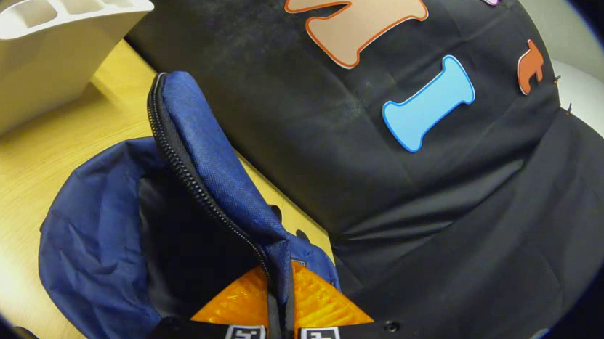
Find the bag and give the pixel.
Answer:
(124, 237)

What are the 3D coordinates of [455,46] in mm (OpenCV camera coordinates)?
(410, -359, 428)

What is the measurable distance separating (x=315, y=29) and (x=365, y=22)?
115mm

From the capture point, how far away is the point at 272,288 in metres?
0.098

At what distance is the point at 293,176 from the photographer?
0.600m

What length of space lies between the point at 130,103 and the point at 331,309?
0.438 metres

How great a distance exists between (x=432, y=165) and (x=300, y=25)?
1.768 feet

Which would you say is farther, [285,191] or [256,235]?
[285,191]

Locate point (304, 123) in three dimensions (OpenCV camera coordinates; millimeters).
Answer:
(6, -122, 530)

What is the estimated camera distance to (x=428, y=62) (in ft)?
1.491

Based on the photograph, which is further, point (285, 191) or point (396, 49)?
point (285, 191)

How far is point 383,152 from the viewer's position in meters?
0.570

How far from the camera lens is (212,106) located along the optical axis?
510 mm

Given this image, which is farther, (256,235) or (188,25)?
(188,25)

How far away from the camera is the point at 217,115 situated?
1.713 feet

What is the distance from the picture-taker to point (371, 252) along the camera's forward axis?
2.486 feet

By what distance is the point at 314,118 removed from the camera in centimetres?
52.4

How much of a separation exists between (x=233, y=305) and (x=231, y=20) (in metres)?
0.560

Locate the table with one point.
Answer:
(15, 179)
